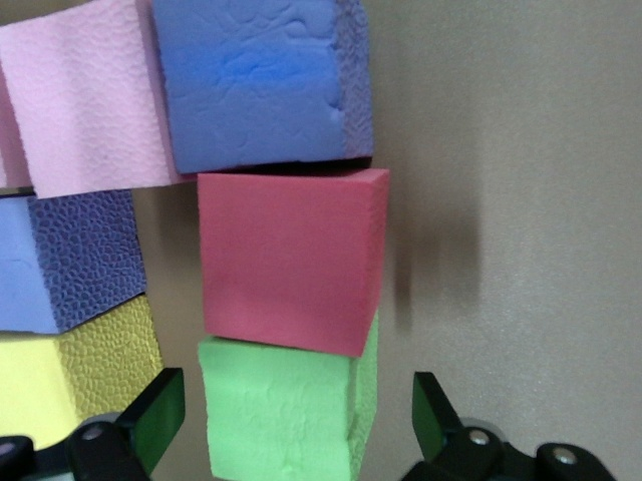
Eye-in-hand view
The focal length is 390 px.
[request] If the photo were rotated 180 degrees, which side of the red foam cube at (291, 261) would the purple foam cube at (92, 105) be on, right or left?
Options: right | left
[reply] right
[request] Assuming the lens faces south, is the green foam cube at (281, 411) west or east of the purple foam cube at (92, 105)?
Options: east | west
[reply] west
[request] If the photo is cropped starting at the lower edge, would the red foam cube at (291, 261) be removed before the green foam cube at (281, 411)?
Options: yes | no
[reply] no
